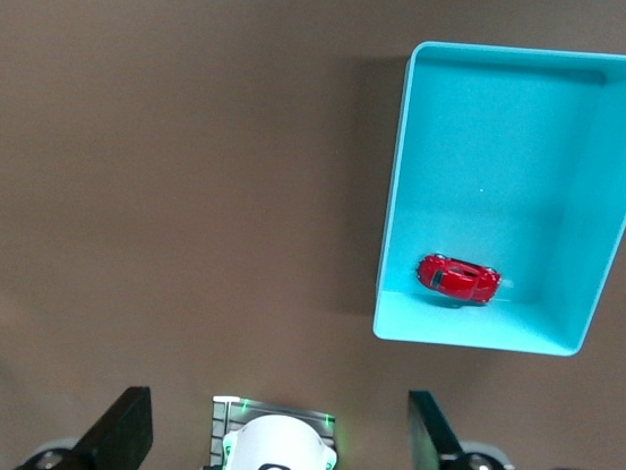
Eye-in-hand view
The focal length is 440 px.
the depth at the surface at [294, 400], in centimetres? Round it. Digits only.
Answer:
68
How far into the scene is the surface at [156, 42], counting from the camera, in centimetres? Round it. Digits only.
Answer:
50
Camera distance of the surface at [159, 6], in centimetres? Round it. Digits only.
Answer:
48
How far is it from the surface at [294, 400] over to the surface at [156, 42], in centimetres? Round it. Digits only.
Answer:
53
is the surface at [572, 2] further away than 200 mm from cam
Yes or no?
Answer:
Yes.
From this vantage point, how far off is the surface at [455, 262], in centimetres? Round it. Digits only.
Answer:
56
